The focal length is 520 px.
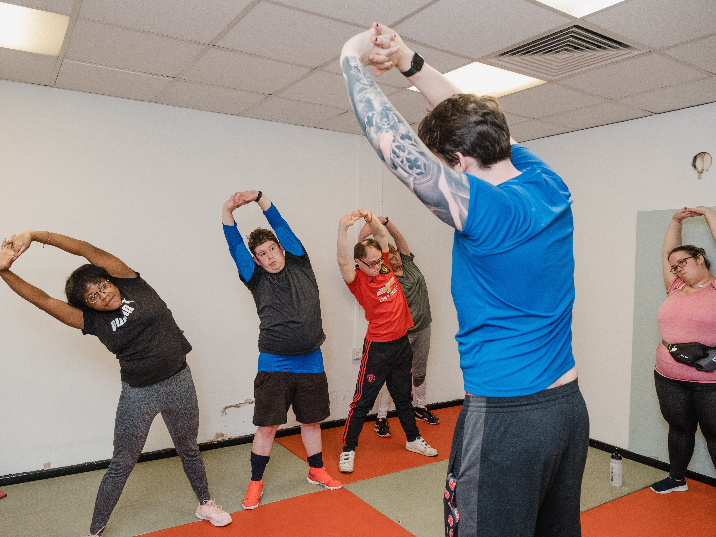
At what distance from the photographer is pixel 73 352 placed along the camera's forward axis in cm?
343

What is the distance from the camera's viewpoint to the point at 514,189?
1003 millimetres

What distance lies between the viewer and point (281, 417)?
10.3ft

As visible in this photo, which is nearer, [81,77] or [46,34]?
[46,34]

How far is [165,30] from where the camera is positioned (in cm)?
254

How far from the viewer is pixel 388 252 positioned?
4.06 m

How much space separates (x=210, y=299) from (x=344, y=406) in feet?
4.98

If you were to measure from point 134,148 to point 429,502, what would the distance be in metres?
3.03

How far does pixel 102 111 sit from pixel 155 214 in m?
0.76

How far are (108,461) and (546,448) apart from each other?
11.0 feet

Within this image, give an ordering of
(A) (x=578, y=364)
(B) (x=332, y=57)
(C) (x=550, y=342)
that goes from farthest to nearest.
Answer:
(A) (x=578, y=364)
(B) (x=332, y=57)
(C) (x=550, y=342)

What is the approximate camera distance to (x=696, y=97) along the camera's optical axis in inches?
134

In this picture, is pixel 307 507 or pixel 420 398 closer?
pixel 307 507

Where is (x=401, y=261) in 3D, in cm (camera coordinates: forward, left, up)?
(439, -36, 6)

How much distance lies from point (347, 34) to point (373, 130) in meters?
1.90

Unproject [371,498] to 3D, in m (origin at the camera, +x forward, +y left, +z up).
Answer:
(3.15, -0.08, -1.39)

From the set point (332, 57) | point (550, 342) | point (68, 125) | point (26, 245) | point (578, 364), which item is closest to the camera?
point (550, 342)

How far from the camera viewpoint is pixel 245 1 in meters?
2.25

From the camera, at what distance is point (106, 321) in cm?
261

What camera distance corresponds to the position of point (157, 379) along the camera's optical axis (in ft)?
8.73

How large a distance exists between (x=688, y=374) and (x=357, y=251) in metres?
2.24

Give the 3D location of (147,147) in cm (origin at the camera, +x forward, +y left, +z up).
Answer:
(368, 148, 85)
